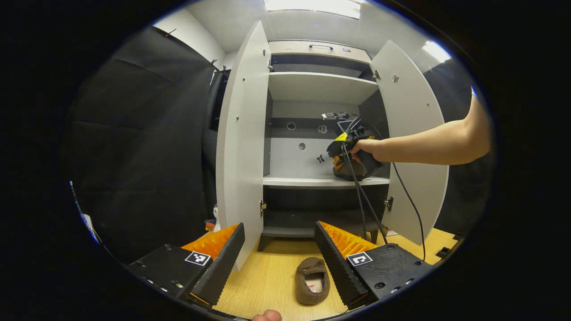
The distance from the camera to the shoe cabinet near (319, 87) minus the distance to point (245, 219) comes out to 25.8 cm.
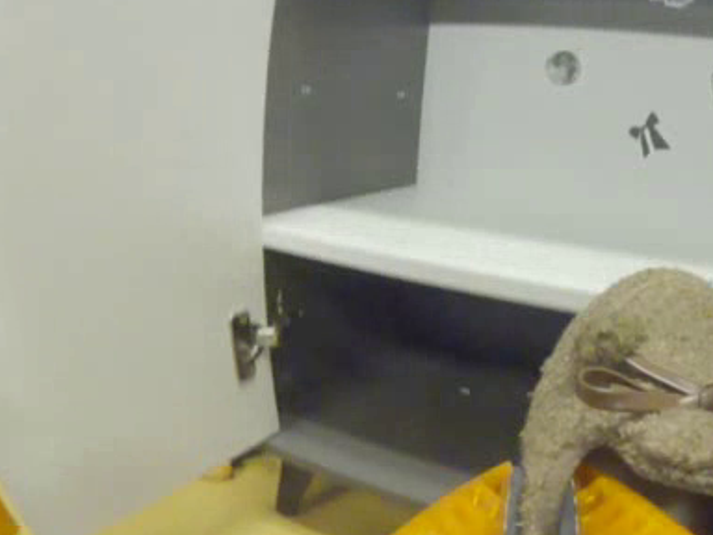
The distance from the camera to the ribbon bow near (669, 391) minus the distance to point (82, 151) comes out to -18.7 cm.
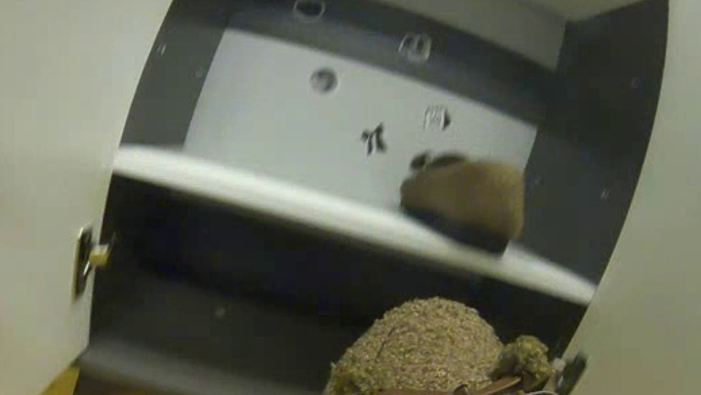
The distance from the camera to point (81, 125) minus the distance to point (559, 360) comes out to -11.1 cm.
